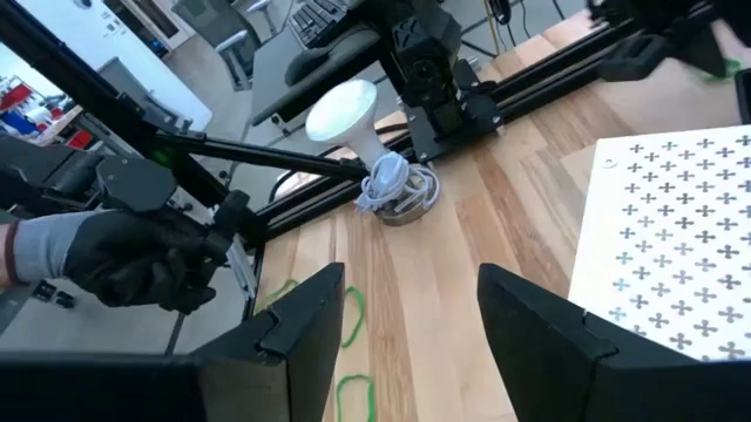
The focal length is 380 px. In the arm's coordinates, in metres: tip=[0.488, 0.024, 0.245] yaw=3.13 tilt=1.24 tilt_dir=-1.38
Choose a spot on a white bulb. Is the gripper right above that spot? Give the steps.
White bulb: pixel (351, 117)
Spot straight below the gripper: below the image
Gap right in the image ≈ -0.092 m
Gap up in the image ≈ 0.304 m
Image right, in the arm's axes = (cos(yaw), sin(yaw)) = (cos(3.13), sin(3.13)) = (-1.000, 0.012)
Image up, in the arm's axes = (-sin(yaw), cos(yaw)) = (-0.012, -1.000)
Move = gap right × image right + gap up × image up = -0.092 × (-1.000, 0.012) + 0.304 × (-0.012, -1.000) = (0.088, -0.305) m
Goal = tip + move = (0.488, 0.024) + (0.088, -0.305) = (0.576, -0.281) m
Distance to move = √(0.088² + (-0.305)²) = 0.317 m
Lined up (within 0.02 m)? 0.317 ≥ 0.02, so no
